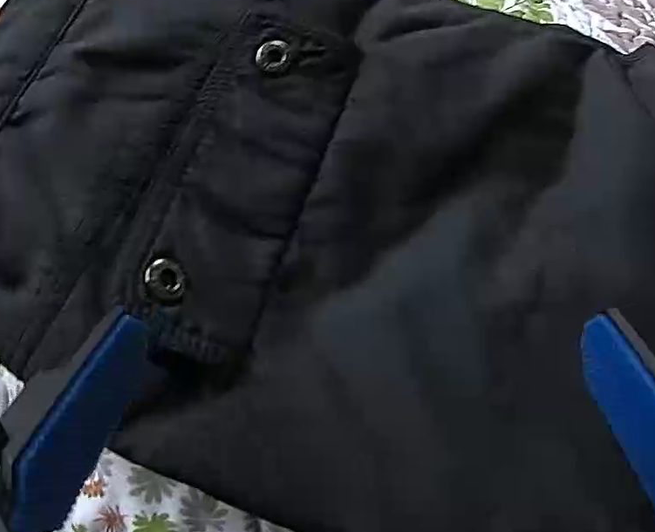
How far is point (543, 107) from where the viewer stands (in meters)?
0.204

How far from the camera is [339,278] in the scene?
0.168 metres

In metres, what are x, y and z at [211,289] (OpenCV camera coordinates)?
(-0.033, 0.007, 0.154)

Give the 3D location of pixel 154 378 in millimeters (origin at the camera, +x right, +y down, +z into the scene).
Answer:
(-48, 32, 146)

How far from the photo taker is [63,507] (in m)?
0.077

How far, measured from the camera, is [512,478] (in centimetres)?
14.5

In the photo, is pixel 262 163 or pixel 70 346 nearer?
pixel 70 346

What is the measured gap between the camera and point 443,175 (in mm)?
187

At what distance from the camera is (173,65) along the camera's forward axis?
0.165 meters

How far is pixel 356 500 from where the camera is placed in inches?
5.50

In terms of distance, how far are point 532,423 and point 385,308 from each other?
5.8 centimetres

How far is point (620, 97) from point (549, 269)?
101mm

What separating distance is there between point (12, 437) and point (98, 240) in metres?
0.080

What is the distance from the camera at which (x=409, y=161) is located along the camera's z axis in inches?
7.24

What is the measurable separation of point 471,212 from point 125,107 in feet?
0.396

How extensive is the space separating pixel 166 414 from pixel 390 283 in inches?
3.09

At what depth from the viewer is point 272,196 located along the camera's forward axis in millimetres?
168

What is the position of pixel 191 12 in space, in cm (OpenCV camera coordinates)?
(-4.9, -8.7, 17.2)

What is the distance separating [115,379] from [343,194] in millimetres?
99

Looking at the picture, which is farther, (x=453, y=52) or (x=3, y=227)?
(x=453, y=52)

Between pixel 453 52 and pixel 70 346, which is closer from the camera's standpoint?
pixel 70 346
